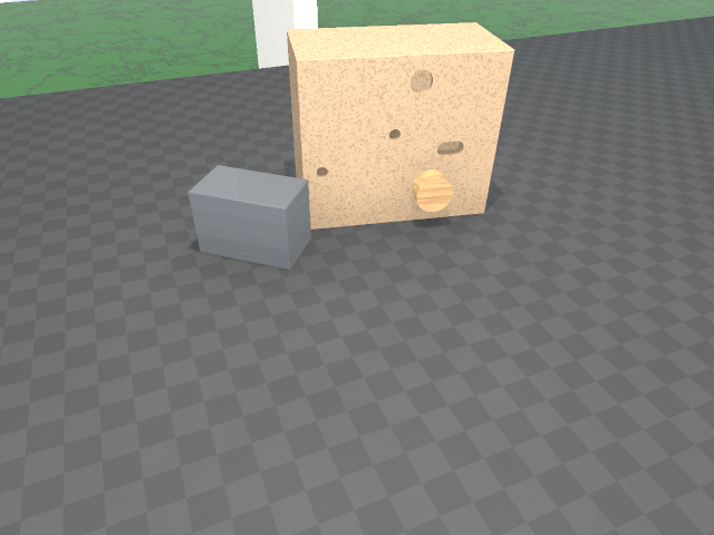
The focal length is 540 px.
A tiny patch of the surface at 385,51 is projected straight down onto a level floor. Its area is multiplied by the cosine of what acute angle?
Around 2 deg

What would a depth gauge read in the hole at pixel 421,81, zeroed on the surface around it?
Around 0.3 centimeters

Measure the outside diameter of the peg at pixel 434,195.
Around 2.7 centimeters

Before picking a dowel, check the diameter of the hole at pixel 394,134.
Around 0.8 centimeters

